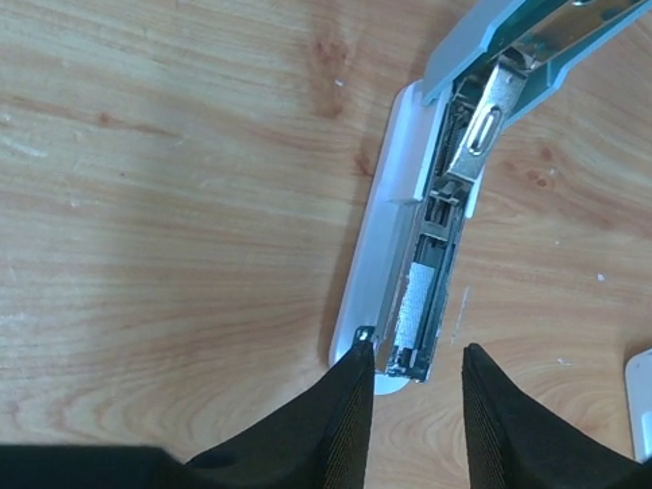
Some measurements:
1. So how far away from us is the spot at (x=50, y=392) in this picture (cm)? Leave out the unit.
16.9
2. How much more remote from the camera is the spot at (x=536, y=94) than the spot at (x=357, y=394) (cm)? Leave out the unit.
5.2
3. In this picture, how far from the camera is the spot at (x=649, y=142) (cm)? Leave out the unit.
23.9
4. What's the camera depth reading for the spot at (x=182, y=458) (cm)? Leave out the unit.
18.0
